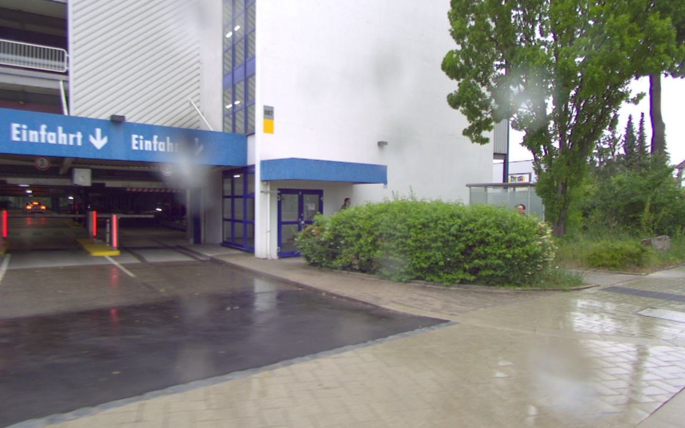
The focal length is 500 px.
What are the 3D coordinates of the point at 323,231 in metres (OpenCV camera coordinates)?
(-0.48, 0.41, 12.14)

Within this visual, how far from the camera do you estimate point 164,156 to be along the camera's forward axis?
46.0ft

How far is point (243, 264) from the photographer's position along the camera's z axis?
42.1ft

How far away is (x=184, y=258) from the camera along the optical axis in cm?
1492

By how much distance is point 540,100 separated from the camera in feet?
54.1

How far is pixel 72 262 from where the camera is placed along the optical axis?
42.9 ft

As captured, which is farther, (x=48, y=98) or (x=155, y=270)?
(x=48, y=98)

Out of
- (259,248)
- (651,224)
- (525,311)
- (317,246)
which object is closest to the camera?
(525,311)

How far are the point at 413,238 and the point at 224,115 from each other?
42.7 ft

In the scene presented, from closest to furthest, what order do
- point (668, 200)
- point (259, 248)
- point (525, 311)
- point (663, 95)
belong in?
point (525, 311)
point (259, 248)
point (668, 200)
point (663, 95)

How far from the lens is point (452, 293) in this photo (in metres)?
8.96

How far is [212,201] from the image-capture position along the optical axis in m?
19.1

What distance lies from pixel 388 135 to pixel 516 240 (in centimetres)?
1042

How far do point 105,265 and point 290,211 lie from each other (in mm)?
9177

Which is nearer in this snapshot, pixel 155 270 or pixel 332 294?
pixel 332 294

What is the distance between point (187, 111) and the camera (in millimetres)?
19695

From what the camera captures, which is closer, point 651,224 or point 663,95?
point 651,224

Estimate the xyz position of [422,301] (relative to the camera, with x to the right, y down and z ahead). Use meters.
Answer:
(1.25, 1.33, 8.03)

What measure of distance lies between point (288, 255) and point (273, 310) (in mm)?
1758

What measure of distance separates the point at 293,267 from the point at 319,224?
125cm

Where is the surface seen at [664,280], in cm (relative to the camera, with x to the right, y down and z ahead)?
(729, 145, 1185)

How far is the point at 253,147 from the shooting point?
1561 centimetres

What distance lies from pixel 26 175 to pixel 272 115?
9377mm
